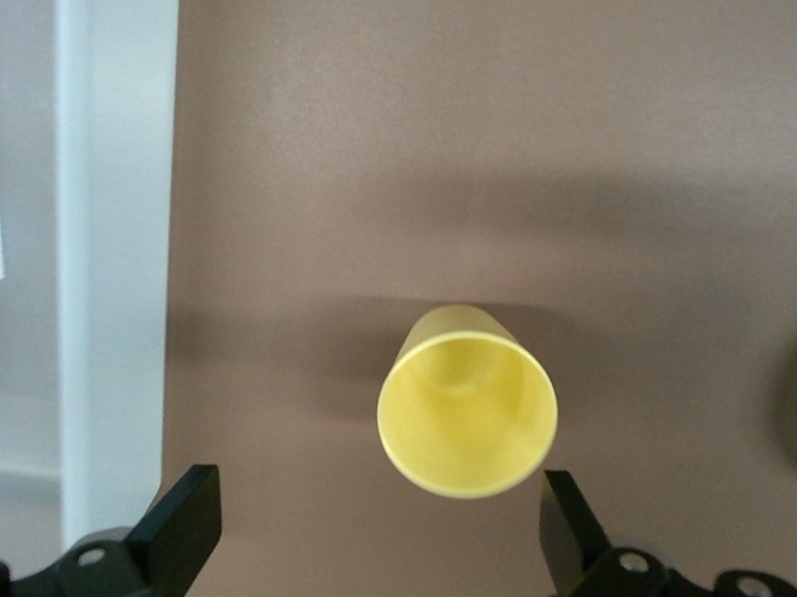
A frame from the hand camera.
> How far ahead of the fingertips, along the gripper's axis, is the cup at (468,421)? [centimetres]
12.9 cm
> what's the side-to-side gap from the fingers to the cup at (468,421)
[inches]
Right 1.5 in
